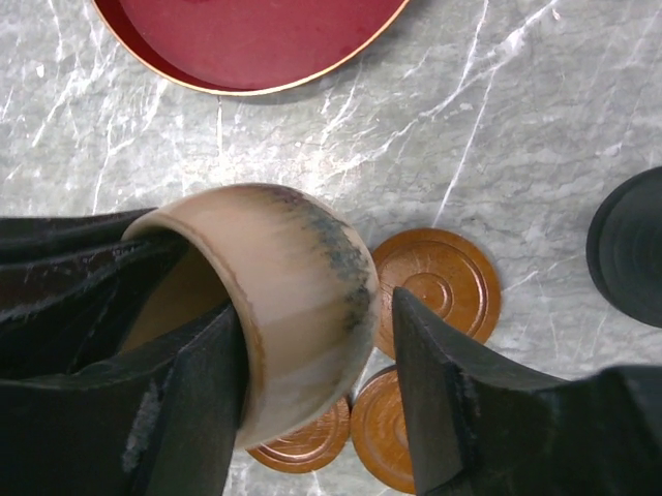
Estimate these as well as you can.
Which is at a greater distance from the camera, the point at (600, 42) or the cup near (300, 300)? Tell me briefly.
My answer is the point at (600, 42).
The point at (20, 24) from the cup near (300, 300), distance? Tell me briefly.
Around 0.43 m, point to point.
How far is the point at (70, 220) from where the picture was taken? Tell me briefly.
The depth is 0.14 m.
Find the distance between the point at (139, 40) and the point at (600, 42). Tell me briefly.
About 0.35 m, straight-line.
